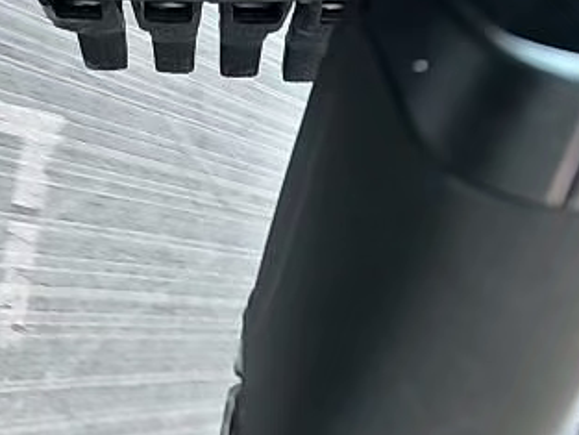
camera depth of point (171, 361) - 32 in
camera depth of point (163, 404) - 32 in
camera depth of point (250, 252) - 38 in
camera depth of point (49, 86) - 27 in
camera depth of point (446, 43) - 2 in
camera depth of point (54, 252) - 27 in
